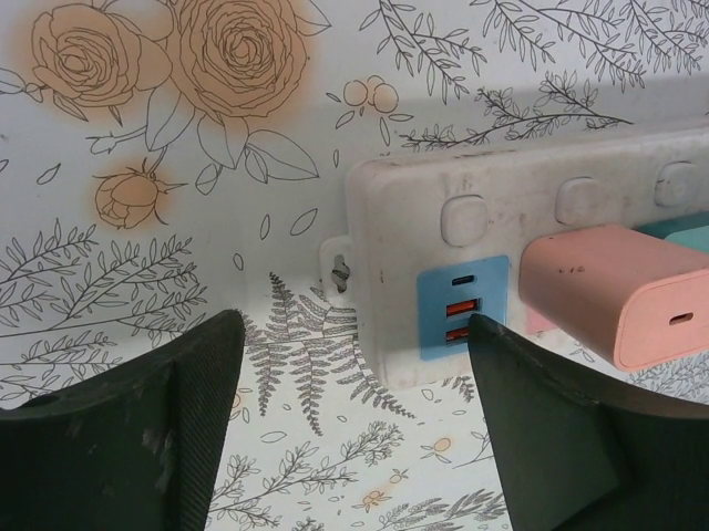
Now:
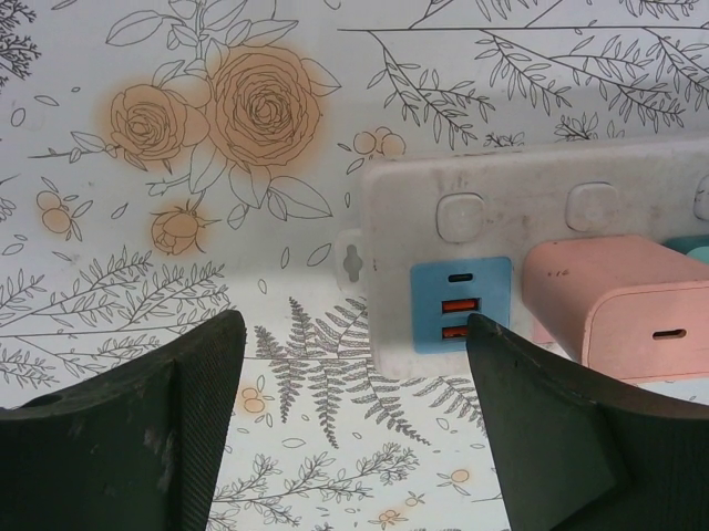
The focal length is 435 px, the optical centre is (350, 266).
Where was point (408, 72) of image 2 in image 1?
[402, 14]
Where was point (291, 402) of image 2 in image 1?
[271, 391]
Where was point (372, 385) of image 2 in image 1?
[359, 363]
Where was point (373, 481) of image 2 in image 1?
[358, 464]
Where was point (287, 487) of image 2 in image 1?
[266, 486]
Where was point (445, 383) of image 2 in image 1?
hidden
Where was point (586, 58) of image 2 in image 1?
[570, 12]
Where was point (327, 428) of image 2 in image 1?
[310, 415]
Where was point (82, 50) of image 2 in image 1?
out of view
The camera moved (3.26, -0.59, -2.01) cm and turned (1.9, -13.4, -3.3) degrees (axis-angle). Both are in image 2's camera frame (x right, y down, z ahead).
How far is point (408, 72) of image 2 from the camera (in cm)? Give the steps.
In image 1: (402, 14)
Lens distortion: small
With the camera's turn undone = (402, 14) rotated by (-1.9, 13.4, 3.3) degrees = (523, 25)
Disparity in x = 523 − 408 = 115 px
Pixels from centre = 523 − 350 = 173 px
Depth = (focal length × move right − pixels from centre × move ahead) / disparity = (435 × 3.26 − 173 × (-2.01)) / 115 = (1418.1 − (-347.73)) / 115 = 1765.83 / 115 = 15.4 cm
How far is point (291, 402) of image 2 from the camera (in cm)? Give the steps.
In image 1: (271, 391)
Lens distortion: small
With the camera's turn undone = (271, 391) rotated by (-1.9, 13.4, 3.3) degrees = (366, 403)
Disparity in x = 366 − 291 = 75 px
Pixels from centre = 366 − 350 = 16 px
Depth = (focal length × move right − pixels from centre × move ahead) / disparity = (435 × 3.26 − 16 × (-2.01)) / 75 = (1418.1 − (-32.16)) / 75 = 1450.26 / 75 = 19.3 cm
